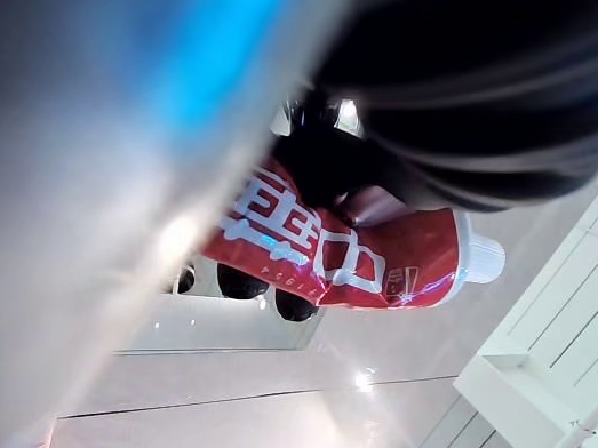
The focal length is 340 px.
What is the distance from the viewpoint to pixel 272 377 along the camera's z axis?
0.977 metres

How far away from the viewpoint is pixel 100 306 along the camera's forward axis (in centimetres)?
7.6

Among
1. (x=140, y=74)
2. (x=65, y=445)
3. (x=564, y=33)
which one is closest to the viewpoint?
(x=564, y=33)

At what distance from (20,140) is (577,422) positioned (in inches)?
76.37

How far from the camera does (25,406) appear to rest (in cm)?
7.7

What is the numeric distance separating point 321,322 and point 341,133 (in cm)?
94.3

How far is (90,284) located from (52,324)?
12 millimetres

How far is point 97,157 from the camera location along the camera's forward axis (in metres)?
0.064

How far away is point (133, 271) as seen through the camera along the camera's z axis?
0.077 meters

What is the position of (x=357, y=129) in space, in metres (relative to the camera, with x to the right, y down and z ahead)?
(0.014, -0.023, 0.085)

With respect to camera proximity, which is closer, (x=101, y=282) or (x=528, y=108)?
(x=528, y=108)

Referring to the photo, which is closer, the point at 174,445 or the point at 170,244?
the point at 170,244

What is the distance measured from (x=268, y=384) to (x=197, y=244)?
1.016 m

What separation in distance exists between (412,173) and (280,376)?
1.038 metres

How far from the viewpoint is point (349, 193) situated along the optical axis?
76 millimetres

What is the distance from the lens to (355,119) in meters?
0.085

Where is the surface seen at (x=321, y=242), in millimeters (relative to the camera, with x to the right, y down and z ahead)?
(5, 4, 72)

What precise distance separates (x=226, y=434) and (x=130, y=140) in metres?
1.129

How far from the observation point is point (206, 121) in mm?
65

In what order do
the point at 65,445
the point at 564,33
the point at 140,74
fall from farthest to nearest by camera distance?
the point at 65,445, the point at 140,74, the point at 564,33

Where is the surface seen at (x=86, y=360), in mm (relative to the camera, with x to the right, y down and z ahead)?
(-51, 33, 81)

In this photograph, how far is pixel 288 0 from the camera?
1.84 inches
